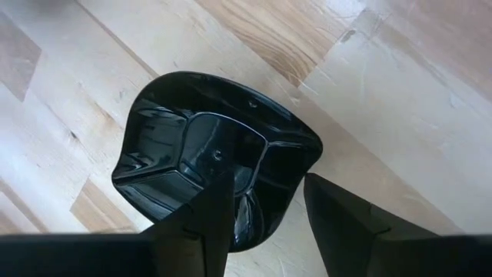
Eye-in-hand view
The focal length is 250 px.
**Question:** Before grasping the glossy black dish seen at 211,131, what lateral and vertical alignment move is needed? Answer in a sentence.
**Answer:** Shift 1.0 inches left and 0.8 inches up.

**Question:** Quick check: fingertips to the glossy black dish seen at 211,131, along the approach axis, how far? Tell me briefly.
**Answer:** About 0.2 inches, forward only.

